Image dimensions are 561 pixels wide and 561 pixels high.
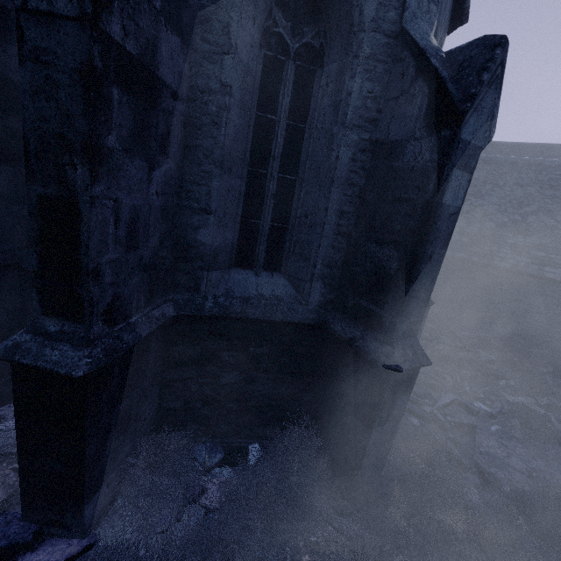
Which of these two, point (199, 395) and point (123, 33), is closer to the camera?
point (123, 33)

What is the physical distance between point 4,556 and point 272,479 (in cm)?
261

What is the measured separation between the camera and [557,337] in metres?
12.4

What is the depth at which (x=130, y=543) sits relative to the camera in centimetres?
279

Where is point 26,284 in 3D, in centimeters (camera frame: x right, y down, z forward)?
(-369, 6, 407)

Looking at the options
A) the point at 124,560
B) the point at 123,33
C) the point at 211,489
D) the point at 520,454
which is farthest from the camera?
the point at 520,454

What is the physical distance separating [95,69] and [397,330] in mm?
3458

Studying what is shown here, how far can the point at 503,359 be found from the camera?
9.12 m

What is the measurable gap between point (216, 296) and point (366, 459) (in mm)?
2793

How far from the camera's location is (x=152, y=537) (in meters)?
2.79

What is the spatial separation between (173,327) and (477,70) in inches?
160

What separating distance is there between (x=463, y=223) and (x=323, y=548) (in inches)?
633

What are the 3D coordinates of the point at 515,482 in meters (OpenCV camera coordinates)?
(3.72, 3.20, 4.44)

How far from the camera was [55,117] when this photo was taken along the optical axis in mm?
1870

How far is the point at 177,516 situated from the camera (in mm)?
3201

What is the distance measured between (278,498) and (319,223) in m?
3.45

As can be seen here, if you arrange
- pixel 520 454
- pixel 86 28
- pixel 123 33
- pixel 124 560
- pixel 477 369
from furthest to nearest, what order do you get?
pixel 477 369
pixel 520 454
pixel 124 560
pixel 123 33
pixel 86 28

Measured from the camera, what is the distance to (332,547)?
3.12 metres

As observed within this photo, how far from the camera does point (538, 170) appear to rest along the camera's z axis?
637 inches

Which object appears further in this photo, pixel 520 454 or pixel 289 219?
pixel 520 454

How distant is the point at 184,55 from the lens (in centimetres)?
271

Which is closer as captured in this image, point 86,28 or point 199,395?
point 86,28

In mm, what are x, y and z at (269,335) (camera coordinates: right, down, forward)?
(-145, 727, 3723)
